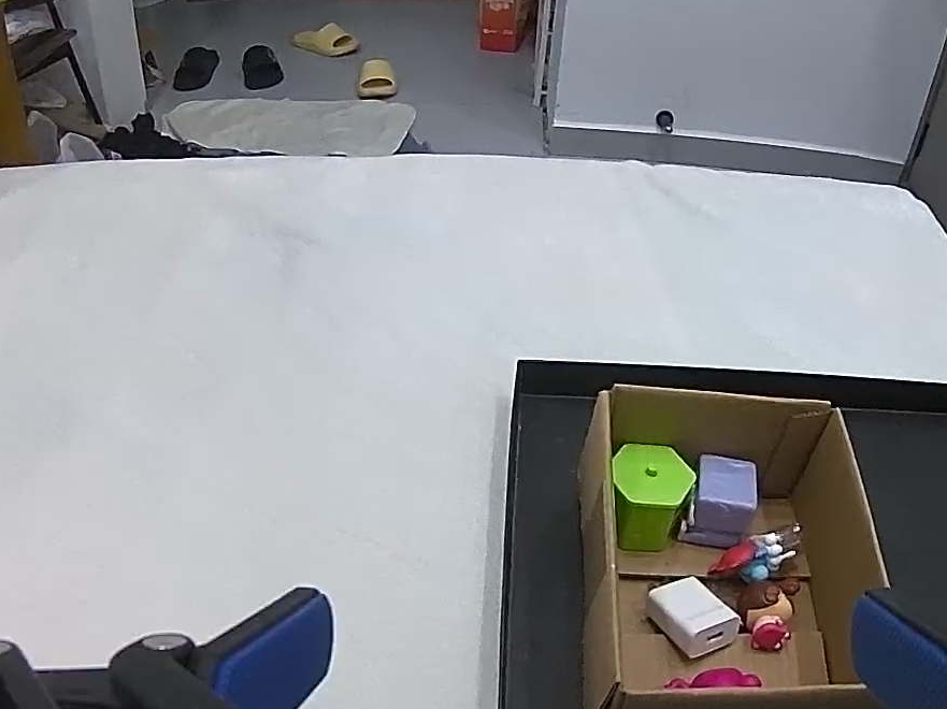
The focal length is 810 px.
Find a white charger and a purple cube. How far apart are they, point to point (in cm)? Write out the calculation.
White charger: at (692, 615), depth: about 42.0 cm
Purple cube: at (728, 494), depth: about 45.9 cm
Gap across the image: about 6.6 cm
Depth gap = 45.9 - 42.0 = 3.9 cm
Distance = sqrt(gap across the image^2 + depth gap^2) = sqrt(6.6^2 + 3.9^2) = 7.7 cm
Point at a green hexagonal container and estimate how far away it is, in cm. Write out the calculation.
Pixel: (653, 494)
Edge pixels: (653, 444), (653, 552)
Size in the image = 552 - 444 = 108 px
Physical size: about 6.4 cm
Distance = focal length * physical size / size in the image = 810 * 6.4 / 108 = 48.0 cm
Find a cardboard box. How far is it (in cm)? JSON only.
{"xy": [851, 505], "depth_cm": 42.4}
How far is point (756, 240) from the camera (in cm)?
74.9
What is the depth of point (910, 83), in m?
1.604
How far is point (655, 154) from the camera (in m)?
1.704
